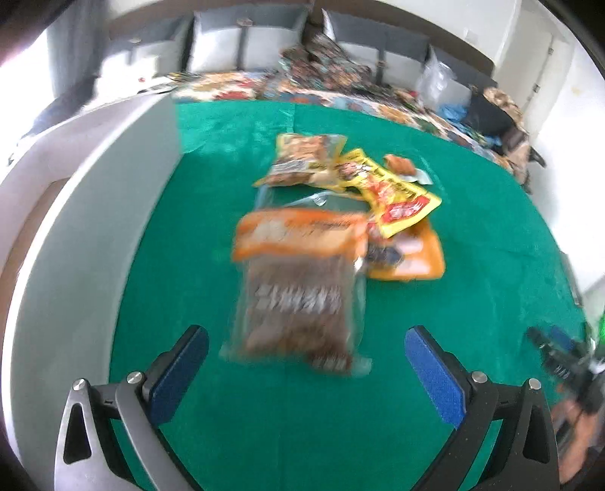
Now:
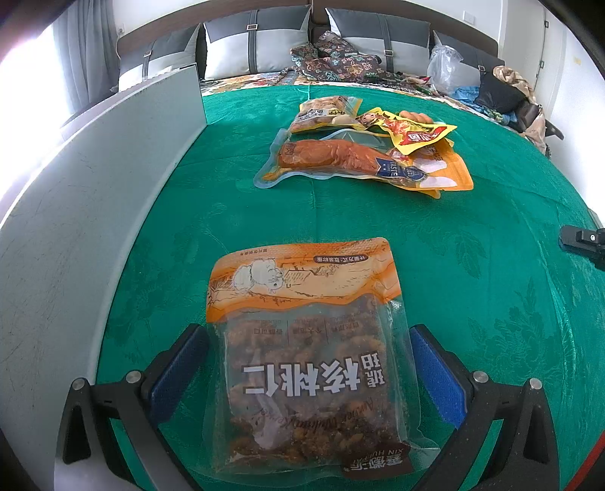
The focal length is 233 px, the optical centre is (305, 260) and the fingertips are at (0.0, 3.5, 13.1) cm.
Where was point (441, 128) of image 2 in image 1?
[424, 198]
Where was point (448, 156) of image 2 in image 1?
[425, 233]
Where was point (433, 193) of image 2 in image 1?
[406, 279]
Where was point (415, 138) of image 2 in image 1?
[397, 214]
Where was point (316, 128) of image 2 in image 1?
[294, 185]
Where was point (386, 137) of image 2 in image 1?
[366, 202]
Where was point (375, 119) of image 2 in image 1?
[357, 171]
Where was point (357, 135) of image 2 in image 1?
[335, 201]
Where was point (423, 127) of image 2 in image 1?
[405, 190]
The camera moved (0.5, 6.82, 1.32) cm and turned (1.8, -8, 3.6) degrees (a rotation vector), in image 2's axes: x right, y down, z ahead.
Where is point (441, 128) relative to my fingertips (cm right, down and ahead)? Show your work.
Match in image 1: (424, 198)
Lens distortion: too large to triangulate
Estimated depth ≈ 17.1 cm
Right of the camera ≈ 13.2 cm
Down from the camera ≈ -12.9 cm
From the fingertips = (right, down, depth) - fingertips = (13.2, -12.9, 17.1) - (0.0, 3.5, 13.1) = (13.2, -16.4, 4.0) cm
Between the fingers? no
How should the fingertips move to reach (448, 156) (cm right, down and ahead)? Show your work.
Match in image 1: (425, 233)
Lens distortion: too large to triangulate
Estimated depth ≈ 16.3 cm
Right of the camera ≈ 12.6 cm
Down from the camera ≈ -9.2 cm
From the fingertips = (right, down, depth) - fingertips = (12.6, -9.2, 16.3) - (0.0, 3.5, 13.1) = (12.6, -12.7, 3.2) cm
Between the fingers? no
